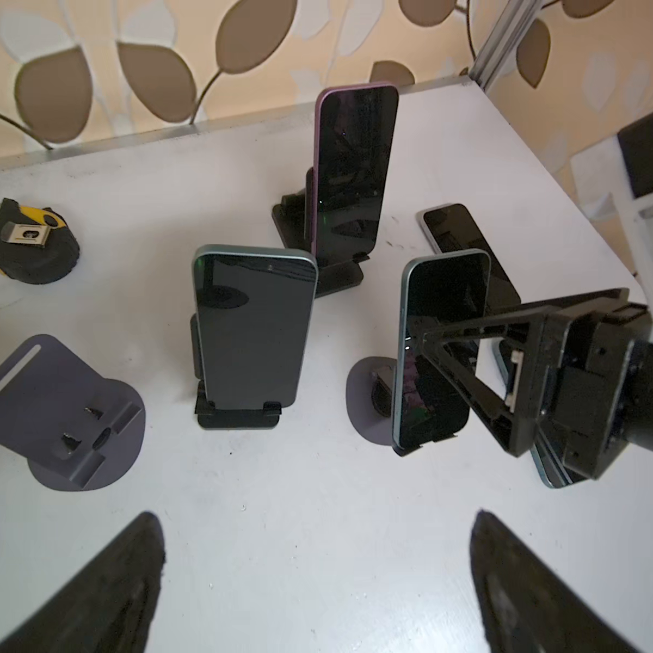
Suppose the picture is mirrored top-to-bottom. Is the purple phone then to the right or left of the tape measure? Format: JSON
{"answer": "right"}

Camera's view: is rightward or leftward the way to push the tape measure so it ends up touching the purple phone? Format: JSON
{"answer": "rightward"}

